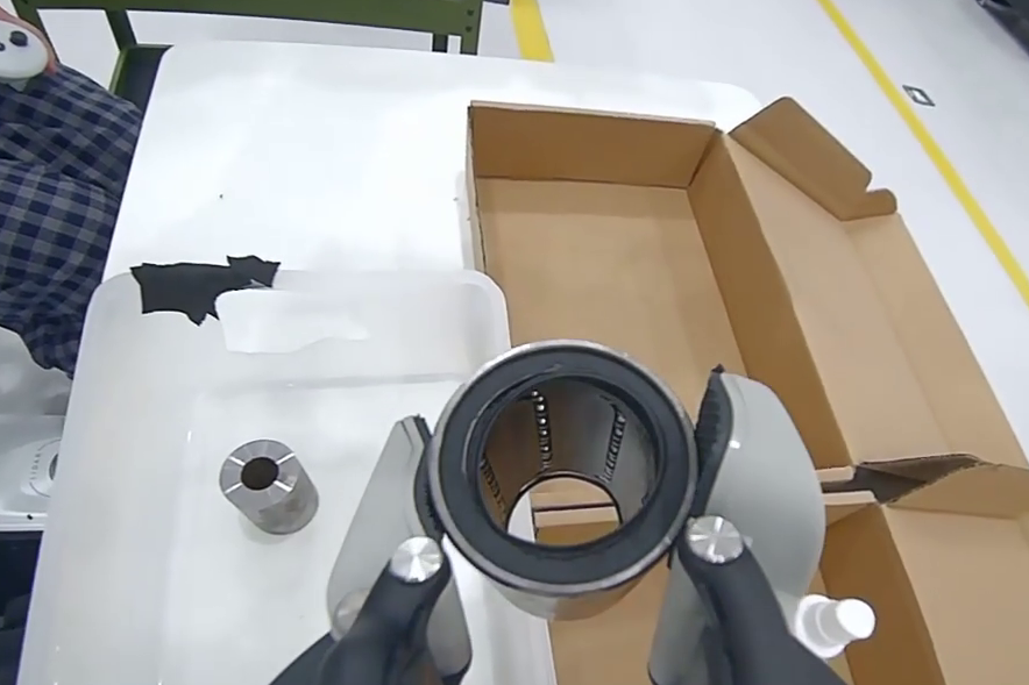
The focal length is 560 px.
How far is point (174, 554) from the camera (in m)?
0.304
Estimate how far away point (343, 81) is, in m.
0.496
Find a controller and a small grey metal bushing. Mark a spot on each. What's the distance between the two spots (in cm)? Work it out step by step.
Controller: at (1, 50), depth: about 46.0 cm
Small grey metal bushing: at (264, 480), depth: about 29.5 cm
Gap across the image: about 52.7 cm
Depth gap = 46.0 - 29.5 = 16.5 cm
Straight-line distance = sqrt(gap across the image^2 + depth gap^2) = sqrt(52.7^2 + 16.5^2) = 55.2 cm
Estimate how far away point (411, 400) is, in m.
0.372
